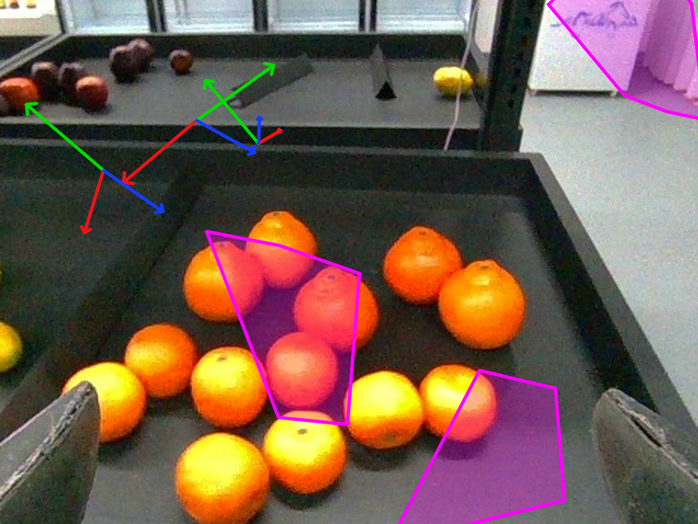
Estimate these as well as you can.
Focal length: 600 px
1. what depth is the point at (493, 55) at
102.6 centimeters
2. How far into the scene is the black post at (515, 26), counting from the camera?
98.0 centimeters
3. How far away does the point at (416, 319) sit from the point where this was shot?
75.8 centimeters
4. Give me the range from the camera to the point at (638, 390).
59.1 centimeters
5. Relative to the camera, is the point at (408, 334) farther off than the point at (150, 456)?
yes
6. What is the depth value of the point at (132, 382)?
58.1 centimeters
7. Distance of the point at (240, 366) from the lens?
59.5 centimeters
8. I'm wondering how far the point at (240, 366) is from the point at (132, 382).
11.0 centimeters
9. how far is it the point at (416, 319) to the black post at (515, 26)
52.9 centimeters
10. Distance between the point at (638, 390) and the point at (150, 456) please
47.1 centimeters
